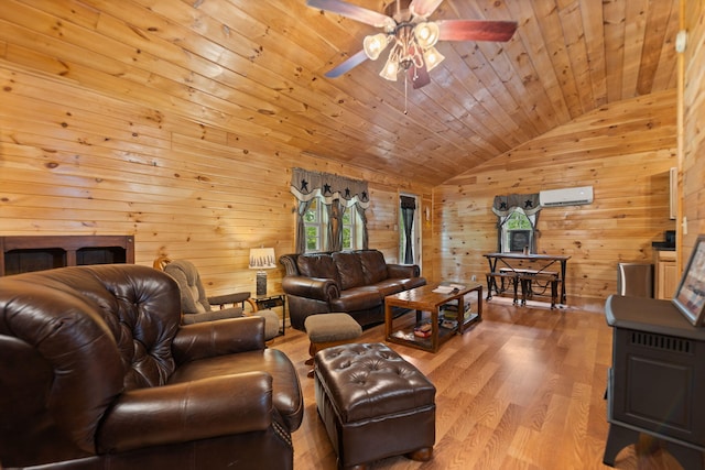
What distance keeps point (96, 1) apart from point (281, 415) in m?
2.71

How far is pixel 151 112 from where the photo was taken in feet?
9.38

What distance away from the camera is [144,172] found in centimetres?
286

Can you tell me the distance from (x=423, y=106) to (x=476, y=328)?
9.51 ft

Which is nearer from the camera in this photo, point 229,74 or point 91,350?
point 91,350

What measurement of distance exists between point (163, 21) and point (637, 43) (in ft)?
16.5

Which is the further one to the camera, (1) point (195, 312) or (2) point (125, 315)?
(1) point (195, 312)

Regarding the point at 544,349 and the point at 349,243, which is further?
the point at 349,243

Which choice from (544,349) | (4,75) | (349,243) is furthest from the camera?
(349,243)

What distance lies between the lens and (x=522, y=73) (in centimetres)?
362

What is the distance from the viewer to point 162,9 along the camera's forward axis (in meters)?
2.03

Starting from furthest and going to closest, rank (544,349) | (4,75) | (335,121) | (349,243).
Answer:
(349,243) > (335,121) > (544,349) > (4,75)

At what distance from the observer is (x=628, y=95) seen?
4.88 meters

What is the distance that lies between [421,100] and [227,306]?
3.49 meters

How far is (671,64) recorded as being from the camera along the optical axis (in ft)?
13.2

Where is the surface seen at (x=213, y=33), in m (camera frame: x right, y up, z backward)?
(-1.06, 1.54, -2.27)

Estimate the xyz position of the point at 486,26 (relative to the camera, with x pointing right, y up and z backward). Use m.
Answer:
(0.78, 1.21, -1.73)

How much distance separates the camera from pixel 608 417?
58.4 inches

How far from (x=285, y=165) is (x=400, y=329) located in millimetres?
2644

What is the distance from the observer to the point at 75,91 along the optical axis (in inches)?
95.6

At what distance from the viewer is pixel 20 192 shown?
7.32 feet

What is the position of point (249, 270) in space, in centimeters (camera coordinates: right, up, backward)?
(-129, -44, -373)

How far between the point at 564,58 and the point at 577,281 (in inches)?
153
